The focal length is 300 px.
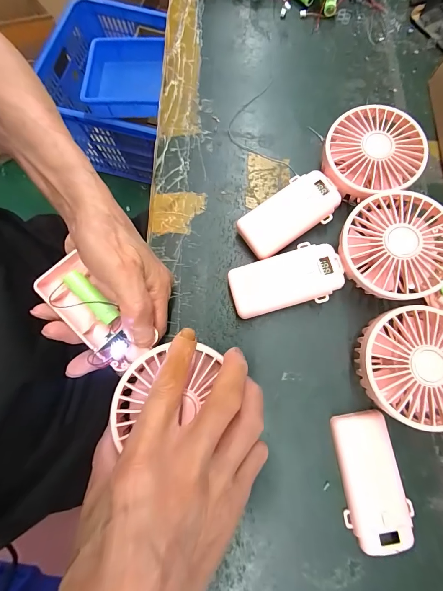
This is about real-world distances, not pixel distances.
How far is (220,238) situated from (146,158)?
2.357ft

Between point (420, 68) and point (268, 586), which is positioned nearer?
point (268, 586)

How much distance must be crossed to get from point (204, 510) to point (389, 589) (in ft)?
0.616

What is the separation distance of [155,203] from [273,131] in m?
0.148

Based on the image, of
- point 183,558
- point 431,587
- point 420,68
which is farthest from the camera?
point 420,68

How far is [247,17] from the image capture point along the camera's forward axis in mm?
320

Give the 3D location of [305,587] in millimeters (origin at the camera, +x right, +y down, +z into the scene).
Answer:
(65, 216, 249)

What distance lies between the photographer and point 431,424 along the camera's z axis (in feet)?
0.718

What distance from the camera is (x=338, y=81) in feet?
0.995

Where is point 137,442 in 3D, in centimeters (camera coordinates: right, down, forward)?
(-4.3, 7.6, 17.4)

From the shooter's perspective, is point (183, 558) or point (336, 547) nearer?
point (183, 558)

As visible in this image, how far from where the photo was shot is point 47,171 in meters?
0.242

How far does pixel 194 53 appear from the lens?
0.320m

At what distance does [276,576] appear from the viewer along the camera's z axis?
252 millimetres

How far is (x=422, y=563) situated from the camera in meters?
0.243

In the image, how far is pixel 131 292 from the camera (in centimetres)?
21.5

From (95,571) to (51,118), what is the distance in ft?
0.988

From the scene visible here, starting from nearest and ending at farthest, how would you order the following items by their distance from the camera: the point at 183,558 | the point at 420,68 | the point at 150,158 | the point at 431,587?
the point at 183,558
the point at 431,587
the point at 420,68
the point at 150,158

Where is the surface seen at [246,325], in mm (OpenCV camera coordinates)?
(25, 25, 280)

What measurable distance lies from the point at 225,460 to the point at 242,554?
0.411ft

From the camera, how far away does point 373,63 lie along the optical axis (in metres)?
0.303

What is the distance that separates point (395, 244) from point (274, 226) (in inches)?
3.90

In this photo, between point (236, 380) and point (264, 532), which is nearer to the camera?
point (236, 380)
